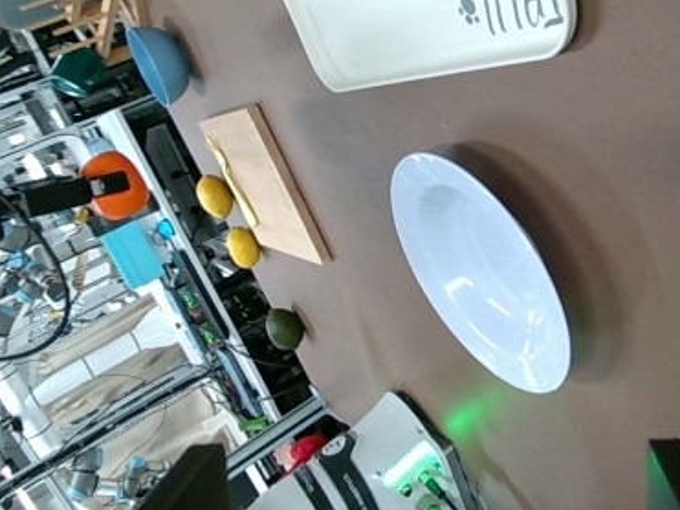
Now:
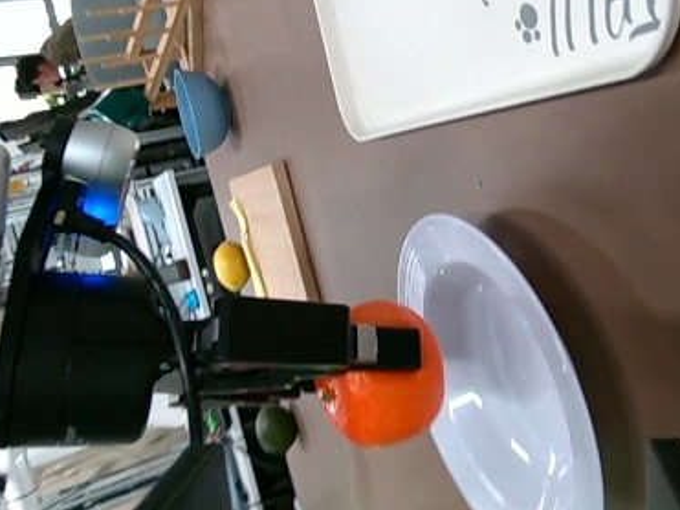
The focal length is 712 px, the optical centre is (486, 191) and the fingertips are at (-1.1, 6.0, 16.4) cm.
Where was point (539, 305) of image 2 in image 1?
[506, 212]
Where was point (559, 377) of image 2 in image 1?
[528, 258]
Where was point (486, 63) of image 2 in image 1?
[438, 36]
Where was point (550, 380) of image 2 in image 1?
[521, 261]
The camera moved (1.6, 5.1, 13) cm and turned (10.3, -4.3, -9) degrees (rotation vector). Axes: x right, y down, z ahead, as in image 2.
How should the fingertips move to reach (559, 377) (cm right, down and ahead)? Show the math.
In image 1: (528, 258)
Lens distortion: small
Corrected for the turn = (528, 258) rotated by (-10.3, 4.3, 9) degrees = (562, 402)
Shift in y = 402 - 377 = 25 px
Pixels from centre = 402 - 191 = 211 px
Depth = (focal length * move down - pixels from centre * move ahead) / shift = (712 * 5.1 - 211 * 13) / 25 = (3631.2 - 2743) / 25 = 888.2 / 25 = 35.5 cm
Right of the camera = (x - centre x) * depth / focal length = (559 - 486) * 35.5 / 712 = 3.6 cm
Down from the camera = (y - centre y) * depth / focal length = (377 - 191) * 35.5 / 712 = 9.3 cm
From the fingertips = (right, down, depth) - fingertips = (3.6, 9.3, 35.5) - (-1.1, 6.0, 16.4) = (4.7, 3.3, 19.1) cm
If I closed now, would that point be between the fingertips? no
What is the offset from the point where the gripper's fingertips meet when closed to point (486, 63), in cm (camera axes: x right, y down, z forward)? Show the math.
In image 1: (438, 36)
Lens distortion: small
Corrected for the turn = (438, 36) rotated by (-10.3, 4.3, 9) degrees = (506, 165)
Shift in y = 165 - 63 = 102 px
Pixels from centre = 165 - 191 = -26 px
Depth = (focal length * move down - pixels from centre * move ahead) / shift = (712 * 5.1 - (-26) * 13) / 102 = (3631.2 - (-338)) / 102 = 3969.2 / 102 = 38.9 cm
Right of the camera = (x - centre x) * depth / focal length = (486 - 486) * 38.9 / 712 = 0.0 cm
Down from the camera = (y - centre y) * depth / focal length = (63 - 191) * 38.9 / 712 = -7.0 cm
From the fingertips = (right, down, depth) - fingertips = (0.0, -7.0, 38.9) - (-1.1, 6.0, 16.4) = (1.1, -13.0, 22.5) cm
If I closed now, would that point be between the fingertips? no
